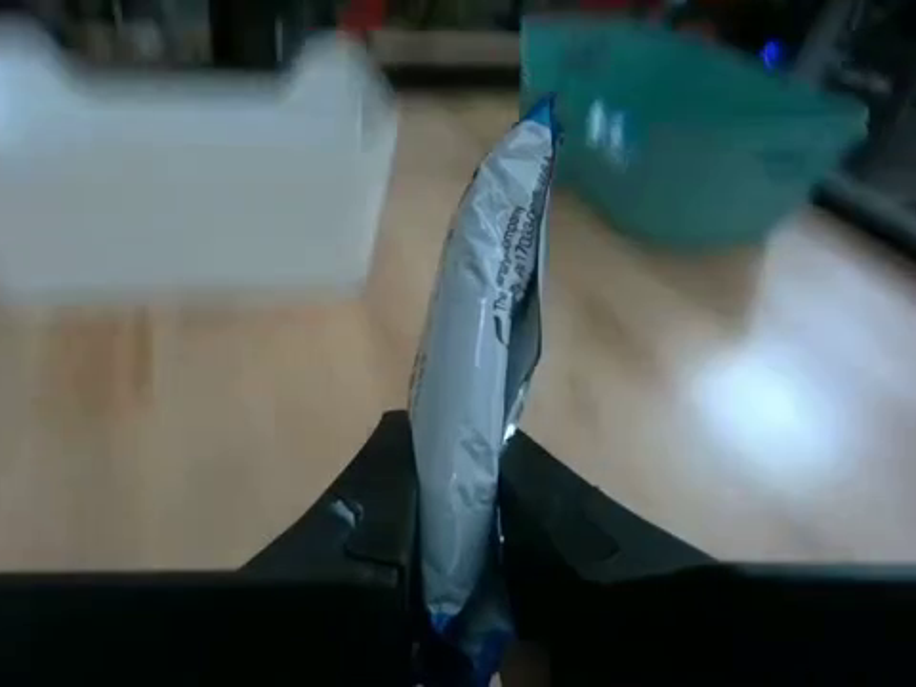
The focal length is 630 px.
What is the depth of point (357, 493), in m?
0.074
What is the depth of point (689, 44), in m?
0.461
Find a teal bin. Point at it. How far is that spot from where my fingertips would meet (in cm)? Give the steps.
Where the fingertips would meet: pixel (453, 446), depth: about 10.9 cm
Teal bin: pixel (705, 142), depth: about 31.7 cm
Forward = object depth - fingertip depth = 31.7 - 10.9 = 20.8 cm
Right of the fingertips: about 15.0 cm
Down from the fingertips: about -12.0 cm
Straight-line distance = sqrt(forward^2 + right^2 + down^2) = sqrt(20.8^2 + 15.0^2 + (-12.0)^2) = 28.3 cm
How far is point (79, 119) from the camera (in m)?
0.341
